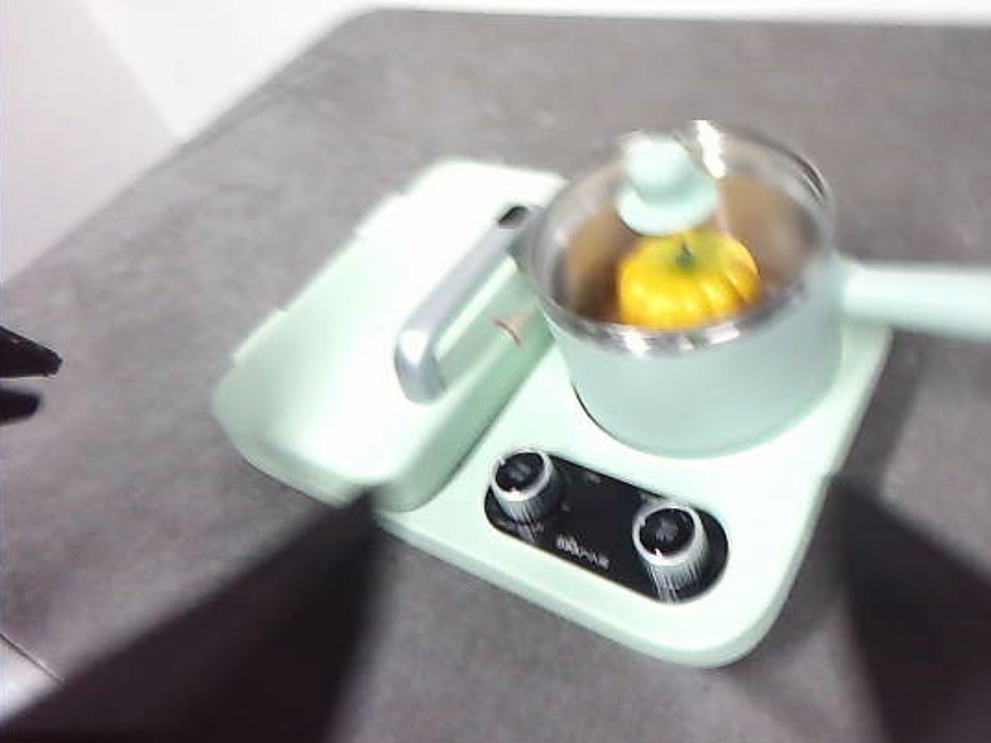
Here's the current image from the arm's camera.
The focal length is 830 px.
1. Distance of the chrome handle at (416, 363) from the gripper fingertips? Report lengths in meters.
0.336 m, roughly.
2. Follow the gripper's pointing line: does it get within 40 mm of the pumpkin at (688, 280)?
No.
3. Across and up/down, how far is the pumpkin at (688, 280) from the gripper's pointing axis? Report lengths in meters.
To line the gripper up with the pumpkin at (688, 280) in its own frame, it should move 0.047 m right and 0.080 m down.
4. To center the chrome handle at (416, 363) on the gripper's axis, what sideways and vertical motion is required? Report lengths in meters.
Move the gripper 0.099 m left and 0.117 m down.
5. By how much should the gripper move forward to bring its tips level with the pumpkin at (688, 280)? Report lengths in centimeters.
Something like 32.7 cm.
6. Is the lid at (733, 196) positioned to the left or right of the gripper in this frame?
Pretty sure it's right.
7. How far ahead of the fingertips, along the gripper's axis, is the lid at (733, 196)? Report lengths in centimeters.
Looks like 35.0 cm.
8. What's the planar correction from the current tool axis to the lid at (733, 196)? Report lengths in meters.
The sideways and vertical offset from the gripper's axis to the lid at (733, 196) is 0.072 m right and 0.039 m down.
